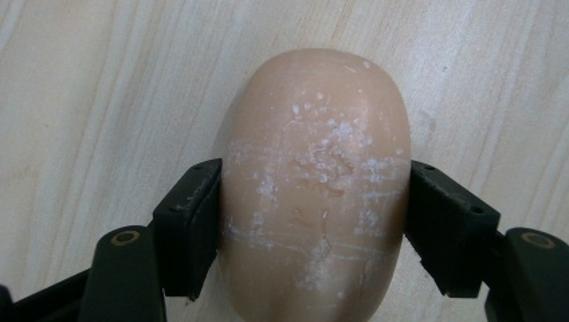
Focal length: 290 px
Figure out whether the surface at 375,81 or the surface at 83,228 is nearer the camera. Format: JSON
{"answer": "surface at 375,81"}
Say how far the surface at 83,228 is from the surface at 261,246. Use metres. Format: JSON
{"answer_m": 0.078}
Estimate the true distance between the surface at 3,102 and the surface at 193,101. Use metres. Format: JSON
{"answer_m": 0.071}
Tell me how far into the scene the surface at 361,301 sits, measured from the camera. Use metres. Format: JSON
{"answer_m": 0.075}
